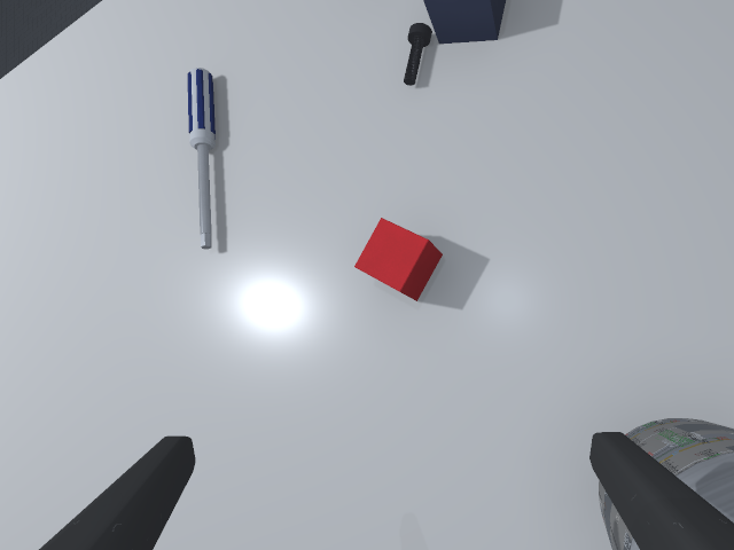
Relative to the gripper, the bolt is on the right.
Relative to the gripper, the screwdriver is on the left.
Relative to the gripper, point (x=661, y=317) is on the right.
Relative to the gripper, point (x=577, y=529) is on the right.
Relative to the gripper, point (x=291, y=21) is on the left.
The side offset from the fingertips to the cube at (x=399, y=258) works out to 8 mm right.
